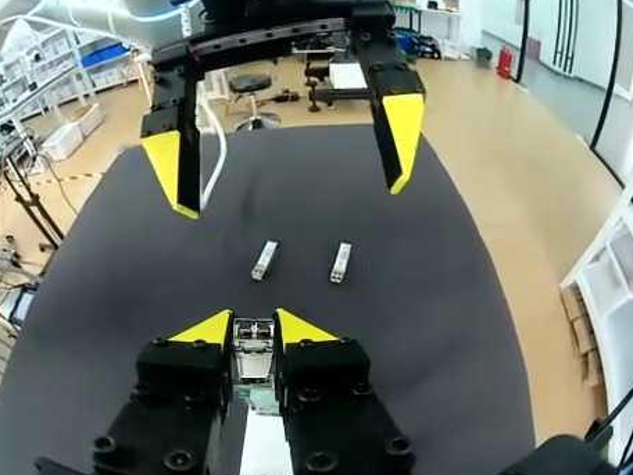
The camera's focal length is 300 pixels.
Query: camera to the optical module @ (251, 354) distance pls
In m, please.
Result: 0.121 m.
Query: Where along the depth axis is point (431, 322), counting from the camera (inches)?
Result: 12.1 in.
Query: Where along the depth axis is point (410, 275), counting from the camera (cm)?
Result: 35.0 cm.
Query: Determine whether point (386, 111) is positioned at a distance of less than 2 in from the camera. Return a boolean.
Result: False
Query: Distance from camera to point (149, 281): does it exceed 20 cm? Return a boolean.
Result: True
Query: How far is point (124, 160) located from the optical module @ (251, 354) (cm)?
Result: 60.4 cm.
